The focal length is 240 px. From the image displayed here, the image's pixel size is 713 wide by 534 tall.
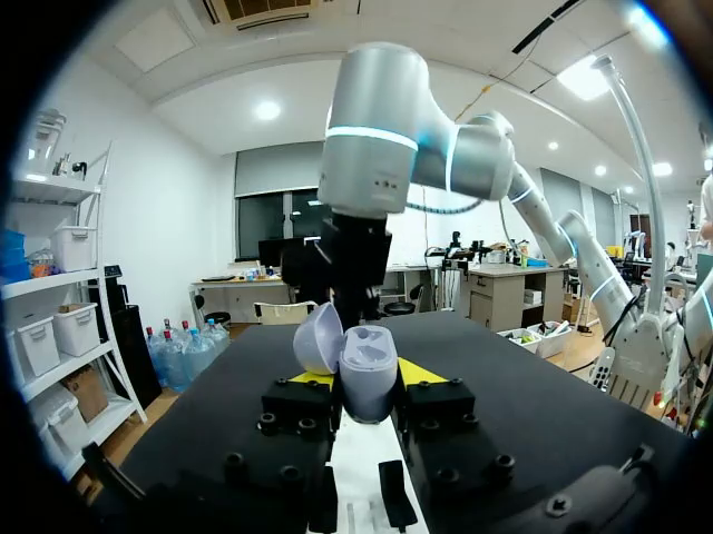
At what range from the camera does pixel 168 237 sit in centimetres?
169.8

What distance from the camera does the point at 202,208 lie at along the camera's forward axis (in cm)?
230.0

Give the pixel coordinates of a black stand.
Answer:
(391,495)

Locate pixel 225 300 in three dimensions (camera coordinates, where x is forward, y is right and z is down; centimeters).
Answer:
(263.2, -183.8, 38.0)

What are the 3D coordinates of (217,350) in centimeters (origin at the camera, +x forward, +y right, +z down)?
(141.3, -110.9, 58.9)

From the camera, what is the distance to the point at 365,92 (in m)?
0.164

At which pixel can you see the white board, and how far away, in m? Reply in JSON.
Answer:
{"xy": [361, 451], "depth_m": 0.204}

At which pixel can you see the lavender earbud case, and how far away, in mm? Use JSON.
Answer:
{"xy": [368, 391], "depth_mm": 91}

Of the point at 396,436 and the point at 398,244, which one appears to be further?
the point at 398,244

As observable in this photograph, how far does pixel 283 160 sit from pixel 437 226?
2204mm

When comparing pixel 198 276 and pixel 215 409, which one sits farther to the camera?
pixel 198 276

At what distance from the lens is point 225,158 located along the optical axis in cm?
259.6

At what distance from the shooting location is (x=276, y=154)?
2.709 metres

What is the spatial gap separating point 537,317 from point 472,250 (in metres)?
0.962

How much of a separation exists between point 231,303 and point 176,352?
1541 mm

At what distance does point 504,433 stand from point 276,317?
4.802 feet

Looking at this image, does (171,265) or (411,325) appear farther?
(171,265)

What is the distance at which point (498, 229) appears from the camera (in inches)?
114.74

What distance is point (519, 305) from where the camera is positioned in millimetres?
1676

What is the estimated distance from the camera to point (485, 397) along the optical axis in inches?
11.02
